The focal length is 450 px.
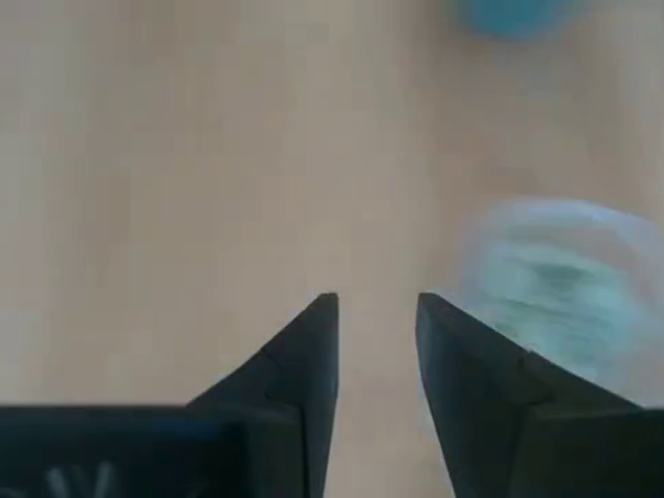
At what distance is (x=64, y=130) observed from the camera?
23.8cm

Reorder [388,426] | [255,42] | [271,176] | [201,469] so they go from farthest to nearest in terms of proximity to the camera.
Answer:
[255,42] > [271,176] > [388,426] > [201,469]

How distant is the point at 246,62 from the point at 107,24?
84 mm

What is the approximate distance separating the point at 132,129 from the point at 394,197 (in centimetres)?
14.7

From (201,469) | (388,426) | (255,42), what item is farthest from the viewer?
(255,42)

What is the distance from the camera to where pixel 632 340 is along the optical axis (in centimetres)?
23.3

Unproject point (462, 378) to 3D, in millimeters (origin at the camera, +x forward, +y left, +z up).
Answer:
(77, -22, -22)

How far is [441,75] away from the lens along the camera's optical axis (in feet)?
0.887

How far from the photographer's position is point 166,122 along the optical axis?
245mm

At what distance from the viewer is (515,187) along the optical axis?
0.256m

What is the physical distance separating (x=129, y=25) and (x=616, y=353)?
32.3 cm

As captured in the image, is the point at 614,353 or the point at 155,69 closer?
the point at 614,353

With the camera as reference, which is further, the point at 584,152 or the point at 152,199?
the point at 584,152

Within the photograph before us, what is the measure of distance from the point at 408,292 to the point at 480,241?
4.9 centimetres

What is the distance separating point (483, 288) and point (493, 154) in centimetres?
8.1

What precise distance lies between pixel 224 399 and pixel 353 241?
0.181 m

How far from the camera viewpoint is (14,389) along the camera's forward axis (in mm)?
203

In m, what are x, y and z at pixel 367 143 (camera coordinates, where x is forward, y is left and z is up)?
(0.254, -0.020, 0.060)

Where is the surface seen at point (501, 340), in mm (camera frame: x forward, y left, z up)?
(80, -30, -16)

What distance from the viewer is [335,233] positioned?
23.8 cm

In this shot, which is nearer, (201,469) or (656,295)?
(201,469)

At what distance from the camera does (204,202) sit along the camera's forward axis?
0.773 ft

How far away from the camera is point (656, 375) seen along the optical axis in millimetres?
233
